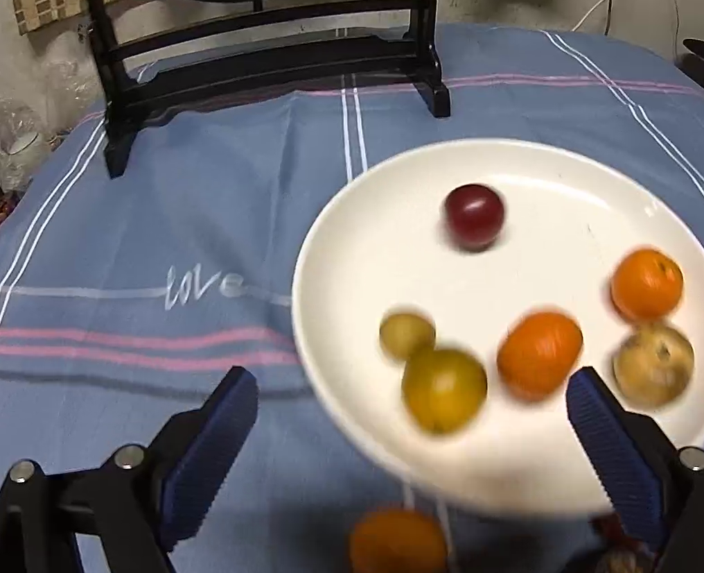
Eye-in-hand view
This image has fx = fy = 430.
**Question:** How much farther than the spot at (273, 460) is the spot at (518, 39) from the camera?
**Answer:** 296mm

**Question:** If I'm looking through this camera, how far away is the spot at (380, 549)?
**Answer:** 138mm

**Question:** Figure out whether the spot at (336, 572) or the spot at (162, 391) is nearer the camera.
**Answer:** The spot at (336, 572)

